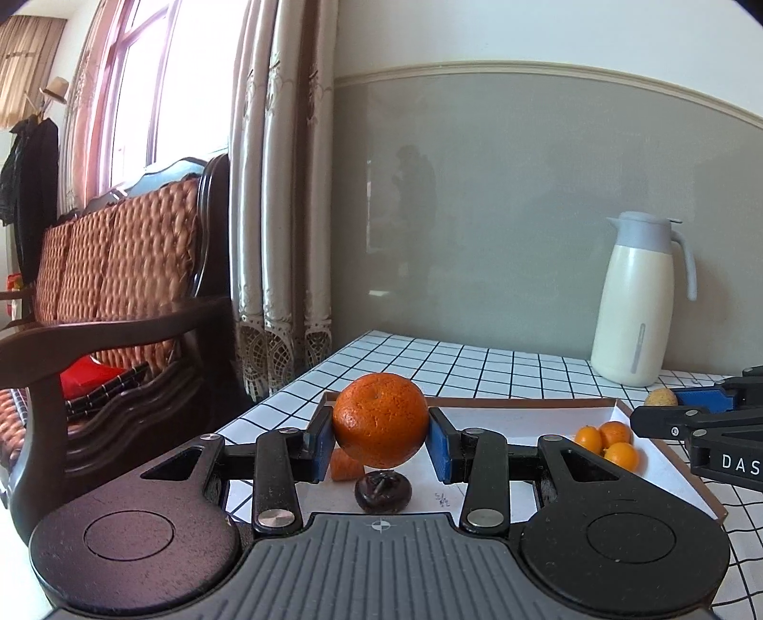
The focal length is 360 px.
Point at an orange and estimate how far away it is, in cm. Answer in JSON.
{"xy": [380, 412], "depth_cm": 13.0}
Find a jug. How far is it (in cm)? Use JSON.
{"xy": [637, 295], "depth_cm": 44.2}
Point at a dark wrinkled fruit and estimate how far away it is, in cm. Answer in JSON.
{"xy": [385, 491], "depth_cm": 24.8}
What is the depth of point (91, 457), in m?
0.451
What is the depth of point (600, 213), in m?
0.545
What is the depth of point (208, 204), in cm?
68.8
